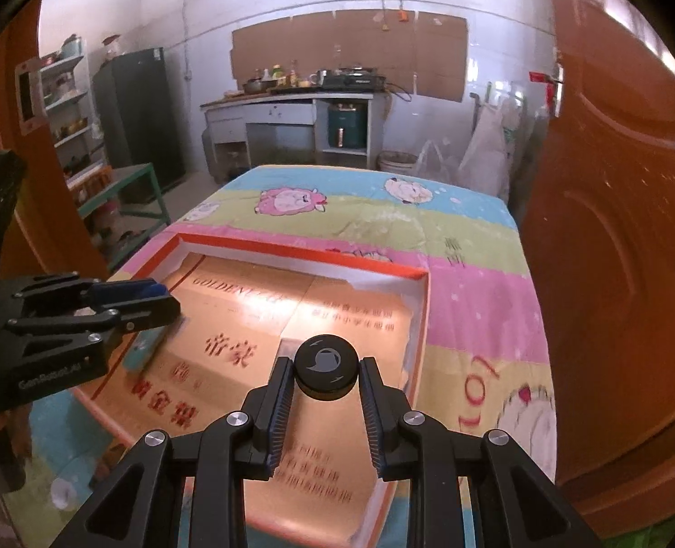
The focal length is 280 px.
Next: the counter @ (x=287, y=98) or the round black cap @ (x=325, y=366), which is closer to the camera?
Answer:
The round black cap
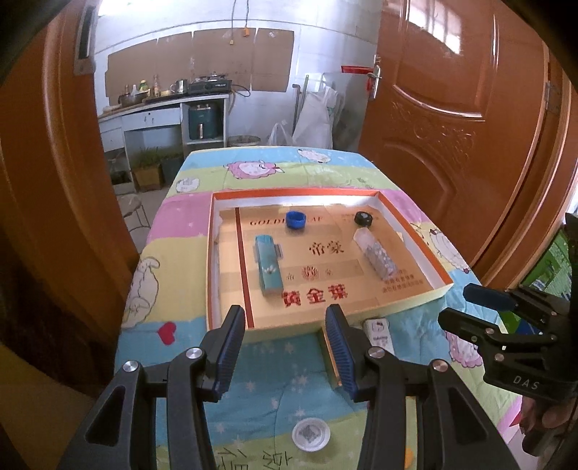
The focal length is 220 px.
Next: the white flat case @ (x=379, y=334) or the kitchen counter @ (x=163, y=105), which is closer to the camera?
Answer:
The white flat case
